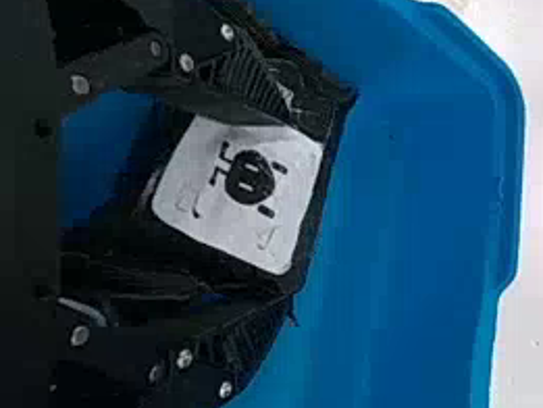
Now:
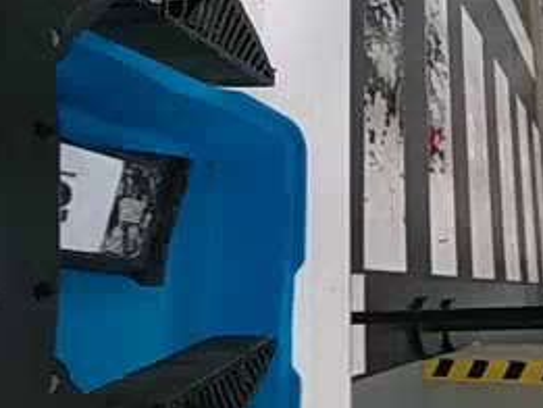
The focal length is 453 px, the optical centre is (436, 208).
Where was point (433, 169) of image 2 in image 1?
out of view
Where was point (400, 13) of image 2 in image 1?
out of view
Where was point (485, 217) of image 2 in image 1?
out of view
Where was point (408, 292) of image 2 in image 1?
out of view
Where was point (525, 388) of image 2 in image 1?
out of view
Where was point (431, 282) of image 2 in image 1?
out of view
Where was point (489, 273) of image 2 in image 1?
out of view
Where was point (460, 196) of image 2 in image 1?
out of view
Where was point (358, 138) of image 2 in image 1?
out of view
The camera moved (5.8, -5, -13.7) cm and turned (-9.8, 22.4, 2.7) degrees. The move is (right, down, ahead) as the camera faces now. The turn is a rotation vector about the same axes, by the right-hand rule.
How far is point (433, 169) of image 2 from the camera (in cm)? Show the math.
Match in image 1: out of view, so can't triangulate
Depth ≈ 283.4 cm
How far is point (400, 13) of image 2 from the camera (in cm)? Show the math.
Match in image 1: out of view, so can't triangulate
Depth ≈ 261.6 cm
